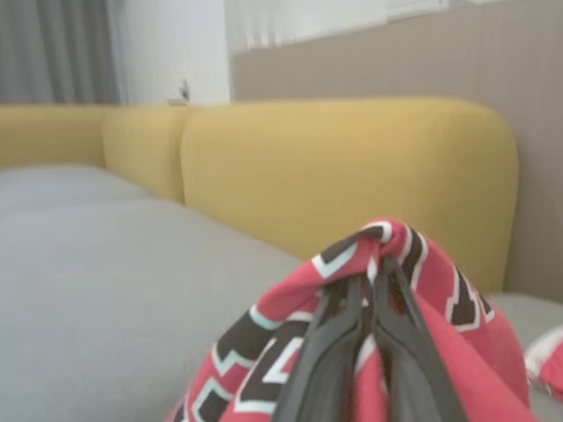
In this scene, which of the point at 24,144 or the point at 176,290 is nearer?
the point at 176,290

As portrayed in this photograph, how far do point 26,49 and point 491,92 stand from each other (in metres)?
3.199

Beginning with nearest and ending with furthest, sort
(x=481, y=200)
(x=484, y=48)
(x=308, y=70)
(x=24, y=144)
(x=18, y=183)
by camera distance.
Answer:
(x=481, y=200) < (x=484, y=48) < (x=308, y=70) < (x=18, y=183) < (x=24, y=144)

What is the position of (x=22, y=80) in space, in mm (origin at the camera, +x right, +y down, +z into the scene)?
(-1722, -878, 3055)

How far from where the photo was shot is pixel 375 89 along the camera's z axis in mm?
1082

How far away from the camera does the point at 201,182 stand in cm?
138.0

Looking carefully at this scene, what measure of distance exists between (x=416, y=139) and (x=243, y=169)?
580 mm

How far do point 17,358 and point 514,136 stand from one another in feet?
2.956

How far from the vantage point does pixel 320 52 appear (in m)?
1.262

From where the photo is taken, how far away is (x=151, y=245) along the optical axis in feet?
2.908

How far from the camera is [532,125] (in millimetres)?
722

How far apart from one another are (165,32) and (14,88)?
137.5 centimetres

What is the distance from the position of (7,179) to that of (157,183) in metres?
0.711

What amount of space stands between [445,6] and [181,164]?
3.368ft

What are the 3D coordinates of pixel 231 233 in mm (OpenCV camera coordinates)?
(-119, 55, 1015)

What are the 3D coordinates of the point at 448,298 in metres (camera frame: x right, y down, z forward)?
(0.047, 0.025, 0.103)

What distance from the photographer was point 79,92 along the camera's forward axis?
3.244 meters

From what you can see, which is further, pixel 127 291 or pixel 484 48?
pixel 484 48

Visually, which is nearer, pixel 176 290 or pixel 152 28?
pixel 176 290

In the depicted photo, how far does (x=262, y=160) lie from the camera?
1025 mm

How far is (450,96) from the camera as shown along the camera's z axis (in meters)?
0.879

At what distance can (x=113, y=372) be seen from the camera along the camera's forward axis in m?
0.479

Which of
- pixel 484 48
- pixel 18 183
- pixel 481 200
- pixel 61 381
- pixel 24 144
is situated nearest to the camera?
pixel 61 381
